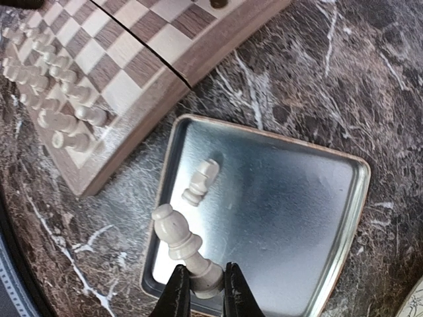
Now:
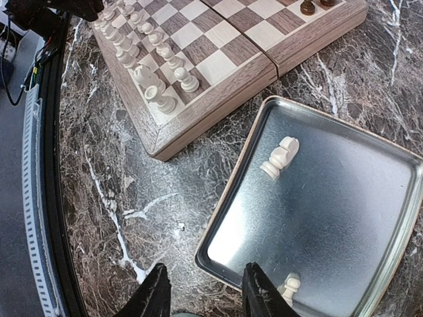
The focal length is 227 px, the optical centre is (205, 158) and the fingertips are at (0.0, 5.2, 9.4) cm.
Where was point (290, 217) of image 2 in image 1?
[221, 238]
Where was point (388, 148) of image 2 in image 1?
[322, 154]
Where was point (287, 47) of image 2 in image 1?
[194, 56]
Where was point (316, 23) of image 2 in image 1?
[229, 18]
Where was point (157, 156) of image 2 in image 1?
[84, 195]
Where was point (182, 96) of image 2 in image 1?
[93, 129]
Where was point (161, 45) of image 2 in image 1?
[64, 75]
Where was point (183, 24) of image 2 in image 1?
[85, 43]
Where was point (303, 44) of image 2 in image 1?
[214, 48]
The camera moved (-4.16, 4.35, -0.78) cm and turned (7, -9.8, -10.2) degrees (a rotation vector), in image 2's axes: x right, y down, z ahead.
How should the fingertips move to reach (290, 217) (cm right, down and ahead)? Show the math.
Match in image 1: (221, 238)
Lens distortion: small
With the camera's turn undone = (221, 238) rotated by (-7, 9.8, 10.2) degrees = (244, 278)
Shift in y = 278 - 217 = 61 px
Pixels from centre = 278 - 158 = 120 px
Depth = (focal length · move down - pixels from centre · move ahead) / shift = (227 · 4.35 - 120 · (-0.78)) / 61 = (987.45 - (-93.6)) / 61 = 1081.05 / 61 = 17.7 cm
Right of the camera ≈ 7.1 cm
Down from the camera ≈ 4.9 cm
From the fingertips = (right, down, depth) - fingertips = (7.1, 4.9, 17.7) - (0.0, 5.2, 9.4) = (7.1, -0.3, 8.3) cm
Is that point where the fingertips would close? no
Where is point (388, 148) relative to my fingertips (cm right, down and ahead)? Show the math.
Match in image 1: (322, 154)
Lens distortion: too large to triangulate
Depth by eye ≈ 15.4 cm
Right of the camera ≈ 16.0 cm
Down from the camera ≈ -0.9 cm
From the fingertips = (right, down, depth) - fingertips = (16.0, -0.9, 15.4) - (0.0, 5.2, 9.4) = (16.0, -6.1, 6.0) cm
Is that point where the fingertips would close? no
